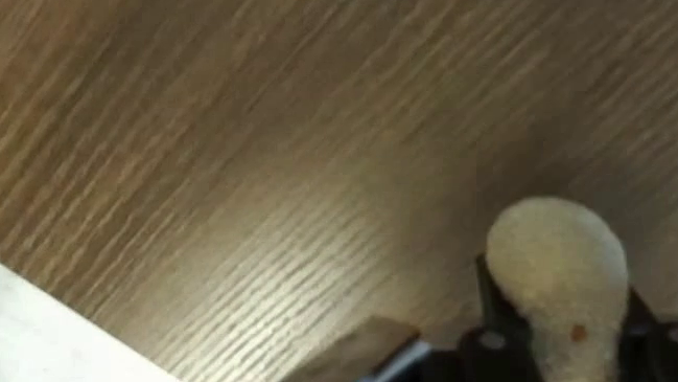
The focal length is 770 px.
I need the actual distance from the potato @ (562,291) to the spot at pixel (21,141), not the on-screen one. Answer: 12.9 centimeters
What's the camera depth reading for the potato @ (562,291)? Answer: 13.9 centimeters
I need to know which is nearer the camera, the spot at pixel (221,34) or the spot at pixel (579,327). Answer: the spot at pixel (579,327)
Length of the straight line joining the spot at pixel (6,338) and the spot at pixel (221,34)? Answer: 104.5 centimeters
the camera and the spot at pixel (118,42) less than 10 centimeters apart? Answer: no
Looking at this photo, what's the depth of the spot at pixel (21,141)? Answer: 19.0 centimeters
